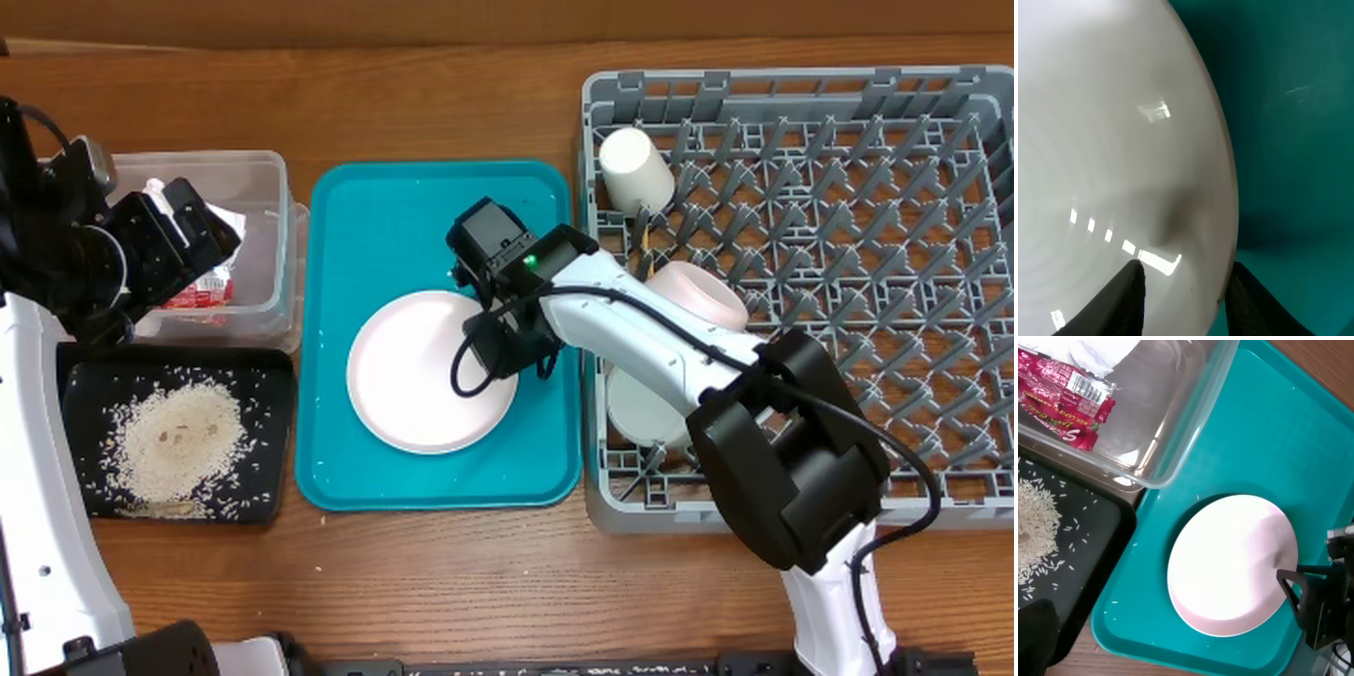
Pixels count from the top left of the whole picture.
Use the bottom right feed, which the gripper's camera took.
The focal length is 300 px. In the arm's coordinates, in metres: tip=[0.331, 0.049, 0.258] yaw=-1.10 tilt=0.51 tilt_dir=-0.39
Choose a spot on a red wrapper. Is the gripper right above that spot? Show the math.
Red wrapper: at (1054, 382)
Where the gripper would land: (1110, 509)
Offset right in the image ≈ -0.050 m
Offset up in the image ≈ 0.121 m
Image right, in the arm's axes = (cos(yaw), sin(yaw)) = (cos(-1.10), sin(-1.10)) = (0.454, -0.891)
Image up, in the arm's axes = (-sin(yaw), cos(yaw)) = (0.891, 0.454)
Move = offset right × image right + offset up × image up = -0.050 × (0.454, -0.891) + 0.121 × (0.891, 0.454) = (0.085, 0.099) m
Target = tip + move = (0.331, 0.049) + (0.085, 0.099) = (0.416, 0.148) m
Distance to move = √(0.085² + 0.099²) = 0.130 m
Lined up (within 0.02 m)? 0.130 ≥ 0.02, so no
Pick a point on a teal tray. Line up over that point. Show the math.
Teal tray: at (1277, 452)
Where the gripper would land: (1110, 509)
Offset right in the image ≈ 0.218 m
Offset up in the image ≈ 0.069 m
Image right, in the arm's axes = (cos(yaw), sin(yaw)) = (cos(-1.10), sin(-1.10)) = (0.454, -0.891)
Image up, in the arm's axes = (-sin(yaw), cos(yaw)) = (0.891, 0.454)
Move = offset right × image right + offset up × image up = 0.218 × (0.454, -0.891) + 0.069 × (0.891, 0.454) = (0.160, -0.163) m
Target = tip + move = (0.331, 0.049) + (0.160, -0.163) = (0.491, -0.114) m
Distance to move = √(0.160² + (-0.163)²) = 0.228 m
Already lined up (within 0.02 m)? 0.228 ≥ 0.02, so no
